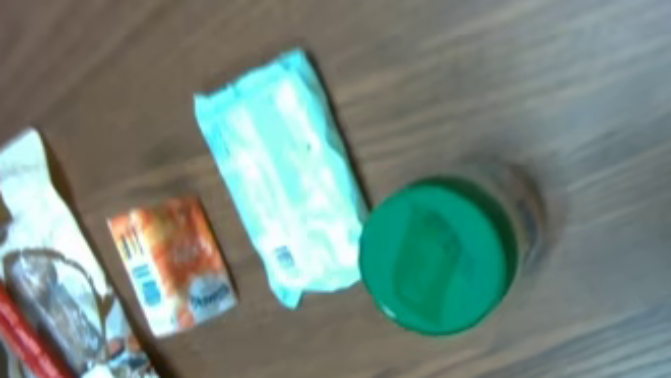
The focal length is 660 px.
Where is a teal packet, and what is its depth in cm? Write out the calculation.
Pixel: (267, 127)
Edge pixels: (246, 73), (340, 287)
Size in pixels = √((340 - 246)² + (287 - 73)²) = 234 px
True size ≈ 12.7 cm
Depth = focal length · true size / size in pixels = 660 · 12.7 / 234 = 35.8 cm
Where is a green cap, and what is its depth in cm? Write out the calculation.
Pixel: (440, 246)
Edge pixels: (374, 300), (504, 213)
Size in pixels = √((504 - 374)² + (300 - 213)²) = 156 px
True size ≈ 6.7 cm
Depth = focal length · true size / size in pixels = 660 · 6.7 / 156 = 28.3 cm
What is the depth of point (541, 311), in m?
0.352
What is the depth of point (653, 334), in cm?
33.4
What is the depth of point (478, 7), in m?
0.320
